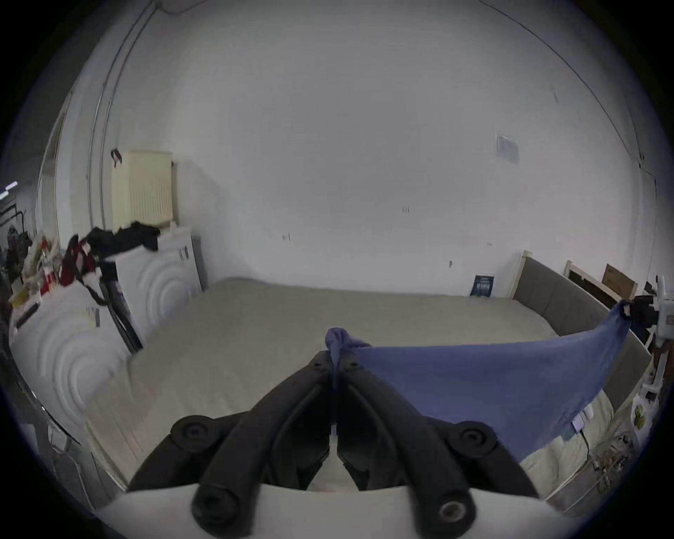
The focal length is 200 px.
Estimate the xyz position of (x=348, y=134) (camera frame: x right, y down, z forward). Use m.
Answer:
(0.058, -0.692, 0.861)

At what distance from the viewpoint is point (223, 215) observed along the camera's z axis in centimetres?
105.2

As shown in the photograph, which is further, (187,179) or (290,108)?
(187,179)

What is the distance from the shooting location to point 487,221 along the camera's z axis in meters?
0.965

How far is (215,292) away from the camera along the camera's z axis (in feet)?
3.135

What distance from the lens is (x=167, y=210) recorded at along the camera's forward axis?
91.2 centimetres

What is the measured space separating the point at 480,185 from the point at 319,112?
0.981m

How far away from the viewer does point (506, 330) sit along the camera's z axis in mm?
731

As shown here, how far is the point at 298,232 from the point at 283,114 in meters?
0.672

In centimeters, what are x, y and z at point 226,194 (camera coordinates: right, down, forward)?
(-65.2, -44.7, 100.4)

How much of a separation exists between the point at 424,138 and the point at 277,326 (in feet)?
3.819

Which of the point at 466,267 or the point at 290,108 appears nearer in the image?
the point at 290,108

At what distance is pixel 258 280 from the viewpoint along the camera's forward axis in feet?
3.907

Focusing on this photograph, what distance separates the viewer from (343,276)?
1.147 m

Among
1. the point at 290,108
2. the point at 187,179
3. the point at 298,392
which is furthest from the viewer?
the point at 187,179

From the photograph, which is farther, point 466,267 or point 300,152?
point 466,267

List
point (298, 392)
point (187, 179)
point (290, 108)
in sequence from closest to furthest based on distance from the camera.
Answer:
1. point (298, 392)
2. point (290, 108)
3. point (187, 179)

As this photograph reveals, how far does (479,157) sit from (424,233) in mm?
589

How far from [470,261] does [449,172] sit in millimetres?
554

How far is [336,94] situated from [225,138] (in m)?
0.672

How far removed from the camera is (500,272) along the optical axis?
1076mm

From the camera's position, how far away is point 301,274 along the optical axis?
3.797 feet

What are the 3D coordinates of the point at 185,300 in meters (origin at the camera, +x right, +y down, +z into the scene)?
(-0.885, 0.175, 0.939)
